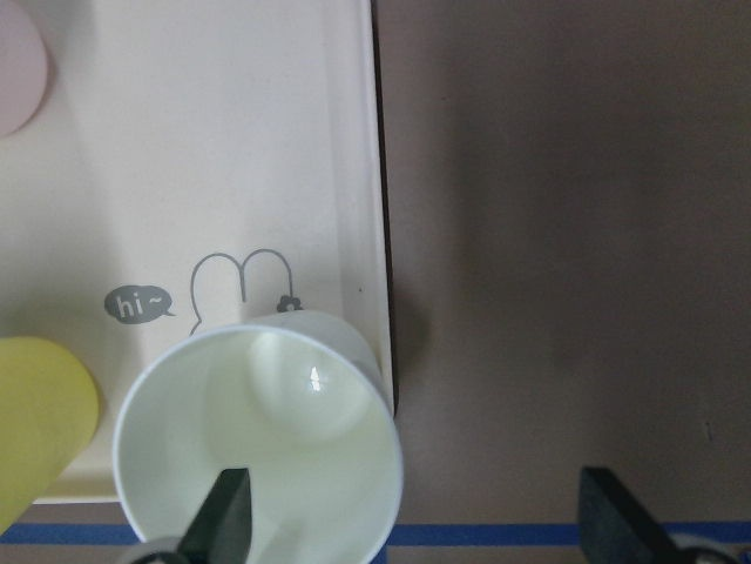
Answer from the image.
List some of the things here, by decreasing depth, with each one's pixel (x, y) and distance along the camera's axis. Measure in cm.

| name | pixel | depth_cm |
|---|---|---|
| white cup | [297, 400] | 22.8 |
| white tray | [180, 162] | 21.7 |
| yellow cup | [49, 401] | 19.4 |

